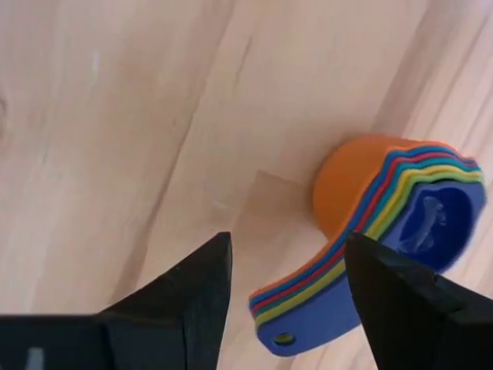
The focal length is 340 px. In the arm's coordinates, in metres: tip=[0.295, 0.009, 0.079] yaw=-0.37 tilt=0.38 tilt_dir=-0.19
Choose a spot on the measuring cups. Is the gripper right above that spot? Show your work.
Measuring cups: pixel (418, 200)
Going straight down, the gripper lands at: (220, 175)
Offset right in the picture ≈ 0.082 m
Offset up in the picture ≈ -0.004 m
Picture right, in the arm's axes = (cos(yaw), sin(yaw)) = (cos(-0.37), sin(-0.37)) = (0.932, -0.362)
Picture up, in the arm's axes = (-sin(yaw), cos(yaw)) = (0.362, 0.932)
Move = offset right × picture right + offset up × picture up = 0.082 × (0.932, -0.362) + (-0.004) × (0.362, 0.932) = (0.075, -0.033) m
New position = tip + move = (0.295, 0.009) + (0.075, -0.033) = (0.370, -0.024) m
Distance to move = √(0.075² + (-0.033)²) = 0.082 m
Lined up (within 0.02 m)? 0.082 ≥ 0.02, so no
